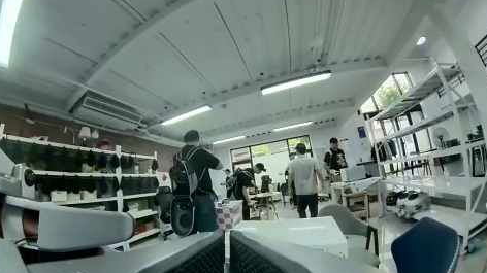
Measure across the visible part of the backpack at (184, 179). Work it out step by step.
Real span ≈ 44.1 cm
Edge pixels: (184, 158), (184, 195)
Span in pixels = 195 − 158 = 37 px
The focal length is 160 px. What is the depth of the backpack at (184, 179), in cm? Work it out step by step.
Depth = focal length × real span ÷ span in pixels = 160 × 44.1 ÷ 37 = 190.7 cm
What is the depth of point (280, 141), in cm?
492.6
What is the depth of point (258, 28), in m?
1.673
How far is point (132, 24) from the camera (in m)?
1.297
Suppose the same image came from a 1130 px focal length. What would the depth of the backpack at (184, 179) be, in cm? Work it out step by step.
Depth = focal length × real span ÷ span in pixels = 1130 × 44.1 ÷ 37 = 1346.8 cm
